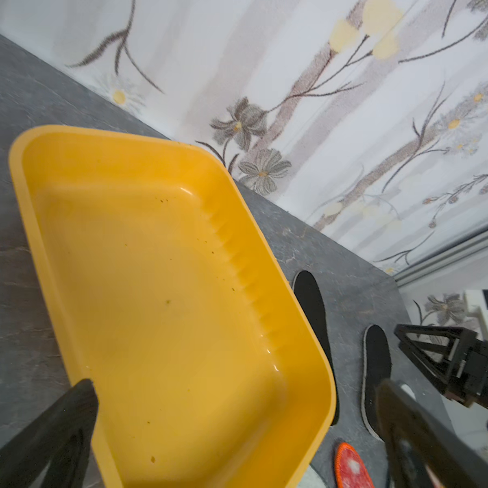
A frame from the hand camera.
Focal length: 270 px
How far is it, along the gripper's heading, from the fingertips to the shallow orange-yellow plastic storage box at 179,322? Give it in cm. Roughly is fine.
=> 17 cm.
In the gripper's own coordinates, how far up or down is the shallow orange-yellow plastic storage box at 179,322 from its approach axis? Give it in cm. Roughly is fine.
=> Down by 12 cm.
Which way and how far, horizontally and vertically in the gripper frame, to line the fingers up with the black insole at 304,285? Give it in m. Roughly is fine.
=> Right by 0.12 m and down by 0.20 m.
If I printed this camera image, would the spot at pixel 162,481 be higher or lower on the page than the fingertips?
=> Lower.
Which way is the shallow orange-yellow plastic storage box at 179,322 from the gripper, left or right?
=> Left.
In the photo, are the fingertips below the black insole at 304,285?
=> Yes.
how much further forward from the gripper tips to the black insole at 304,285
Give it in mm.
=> 347 mm.
